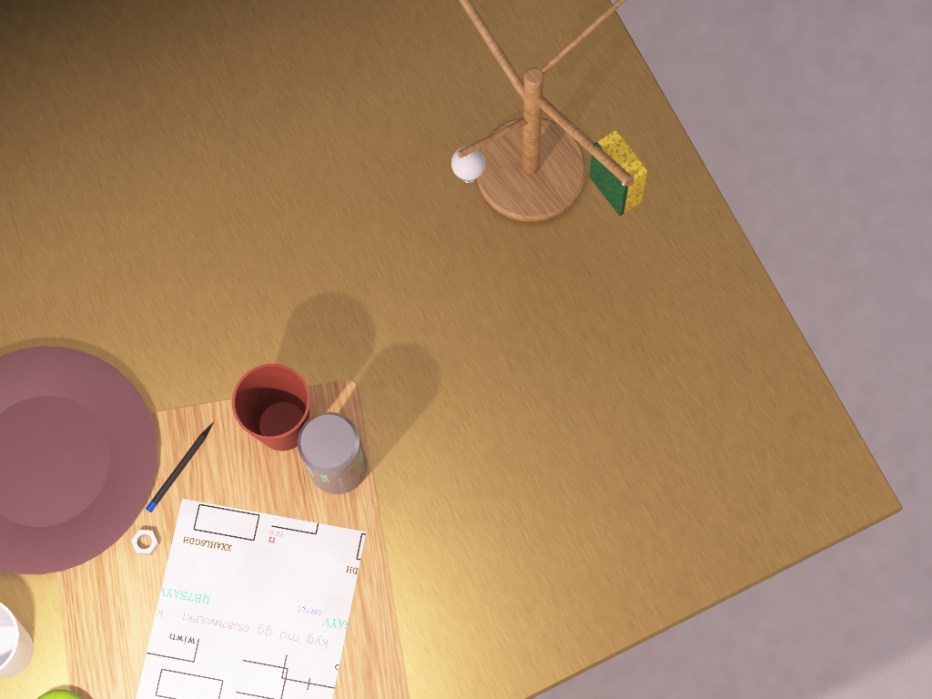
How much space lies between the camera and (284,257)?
6.902 ft

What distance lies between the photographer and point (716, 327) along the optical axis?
206.9 cm

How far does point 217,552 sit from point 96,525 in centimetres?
13.8

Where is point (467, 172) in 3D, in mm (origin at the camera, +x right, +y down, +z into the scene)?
(1, -191, 1949)

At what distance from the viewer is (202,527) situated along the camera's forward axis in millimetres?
2014

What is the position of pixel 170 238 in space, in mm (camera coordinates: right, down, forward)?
(-345, -130, 2113)

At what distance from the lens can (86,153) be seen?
214.5 cm

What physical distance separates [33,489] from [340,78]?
0.60 metres

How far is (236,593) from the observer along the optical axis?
6.539ft

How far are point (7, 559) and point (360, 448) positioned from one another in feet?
1.37

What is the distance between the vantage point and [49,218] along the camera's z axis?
2.12 metres

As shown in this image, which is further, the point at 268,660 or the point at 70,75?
the point at 70,75

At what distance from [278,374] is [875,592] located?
44.43 inches

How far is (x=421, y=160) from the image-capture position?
213.4cm

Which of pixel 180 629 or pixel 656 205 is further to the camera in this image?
pixel 656 205

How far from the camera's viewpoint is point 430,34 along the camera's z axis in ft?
7.15
